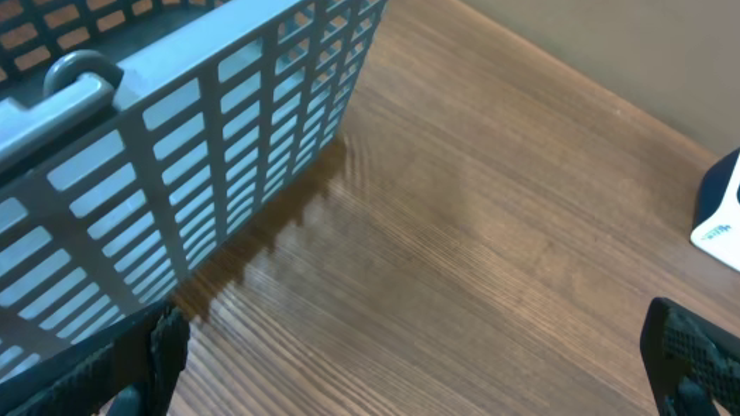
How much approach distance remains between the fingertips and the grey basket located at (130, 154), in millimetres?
89 mm
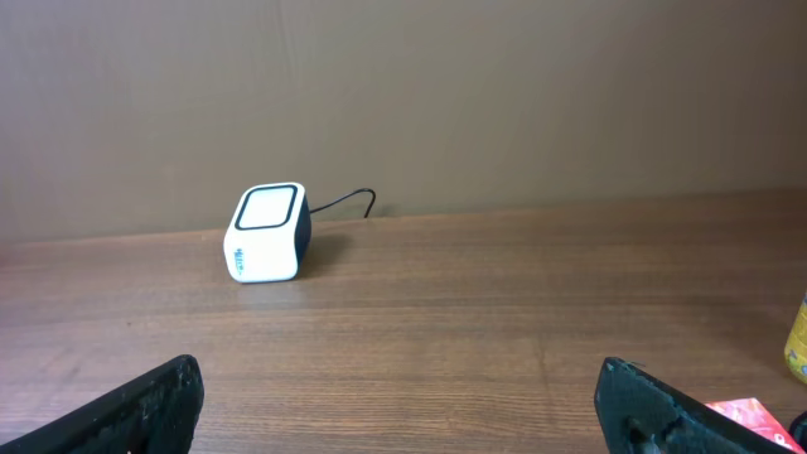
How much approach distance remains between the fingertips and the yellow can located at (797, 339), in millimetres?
165 mm
